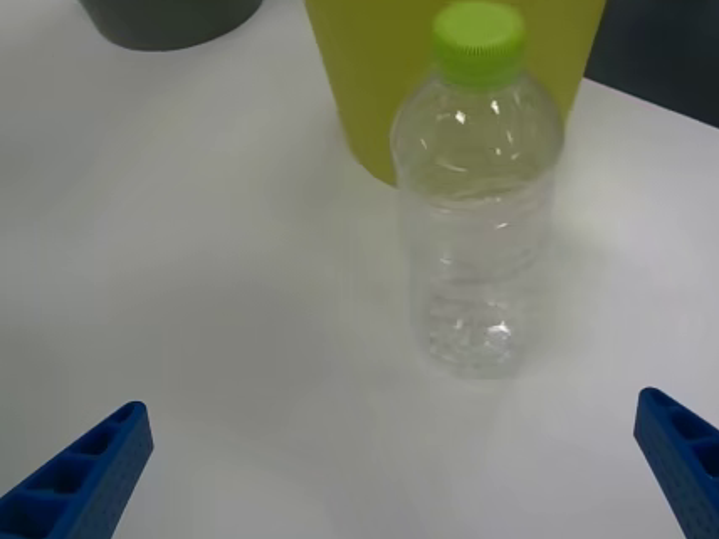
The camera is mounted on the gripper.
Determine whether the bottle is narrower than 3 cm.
Nope
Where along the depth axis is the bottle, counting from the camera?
22.7 cm from the camera.
